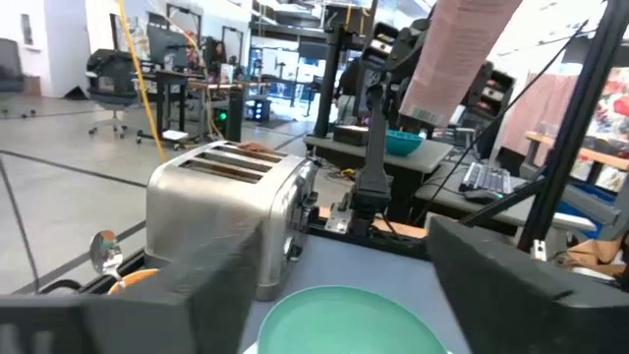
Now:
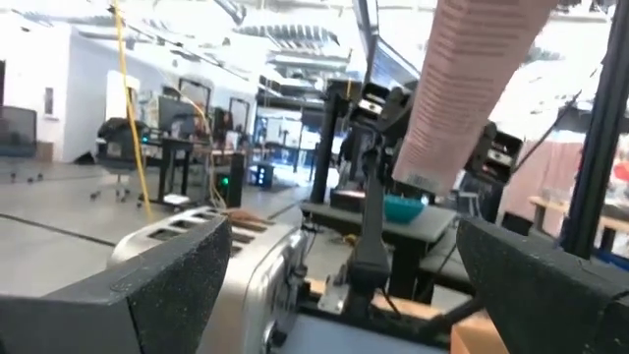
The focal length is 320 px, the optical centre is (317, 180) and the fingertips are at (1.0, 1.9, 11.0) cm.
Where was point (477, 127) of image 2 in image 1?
[474, 69]
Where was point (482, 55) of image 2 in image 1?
[482, 12]
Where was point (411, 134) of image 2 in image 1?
[418, 74]
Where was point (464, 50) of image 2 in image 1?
[467, 8]
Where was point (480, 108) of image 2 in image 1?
[477, 54]
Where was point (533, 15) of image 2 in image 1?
out of view
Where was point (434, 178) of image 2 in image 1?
[435, 113]
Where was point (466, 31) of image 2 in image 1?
out of view
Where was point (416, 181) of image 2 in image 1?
[420, 116]
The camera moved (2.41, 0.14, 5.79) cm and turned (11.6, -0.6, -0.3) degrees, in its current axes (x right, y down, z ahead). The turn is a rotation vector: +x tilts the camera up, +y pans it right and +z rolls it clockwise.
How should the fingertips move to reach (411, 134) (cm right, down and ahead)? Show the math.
Match in image 1: (418, 74)
Lens distortion: small
With the camera's turn undone = (418, 74) rotated by (-11.6, 0.6, 0.3) degrees = (418, 143)
Disparity in y = 143 − 134 = 9 px, too small to triangulate
Depth by eye ≈ 23.9 cm
Right of the camera = (x − centre x) × depth / focal length = (411 − 317) × 23.9 / 320 = 7.0 cm
Down from the camera = (y − centre y) × depth / focal length = (134 − 180) × 23.9 / 320 = -3.4 cm
Offset = (right, down, depth) − fingertips = (7.0, -3.4, 23.9) − (1.0, 1.9, 11.0) = (6.0, -5.3, 12.9) cm
Between the fingers? no
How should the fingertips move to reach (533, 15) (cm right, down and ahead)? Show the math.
Match in image 1: out of view, so can't triangulate
Depth by eye ≈ 14.0 cm
Right of the camera ≈ 9.6 cm
Down from the camera ≈ -7.3 cm
Offset = (right, down, depth) − fingertips = (9.6, -7.3, 14.0) − (1.0, 1.9, 11.0) = (8.6, -9.2, 3.0) cm
Between the fingers? no
